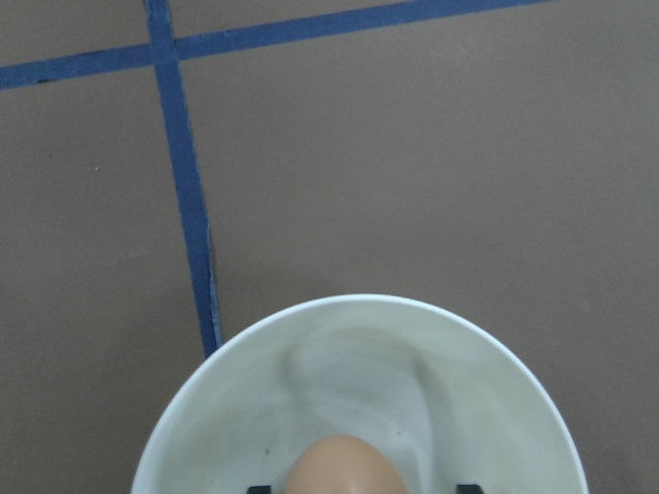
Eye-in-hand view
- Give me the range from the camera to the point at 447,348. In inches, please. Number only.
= 6.0
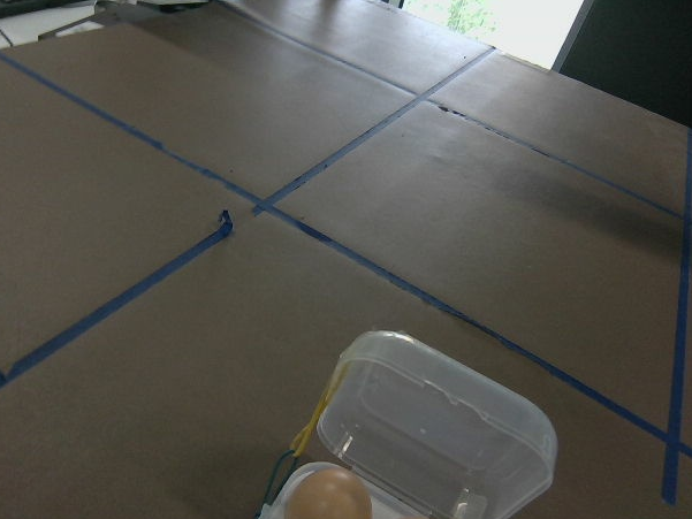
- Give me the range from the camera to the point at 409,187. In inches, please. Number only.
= 24.0
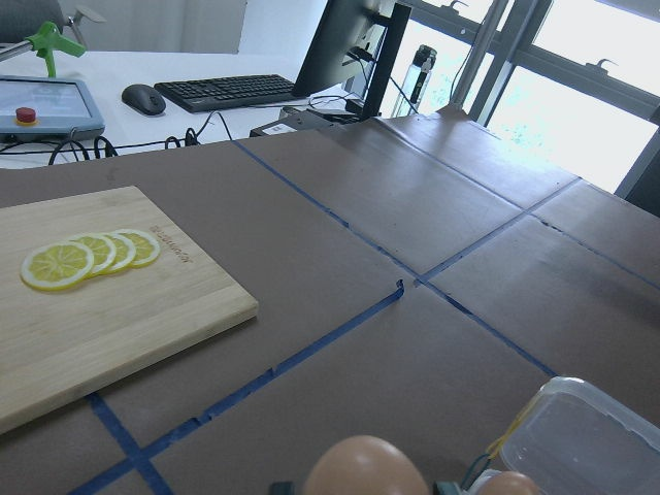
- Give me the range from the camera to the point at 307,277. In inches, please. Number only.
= 22.0
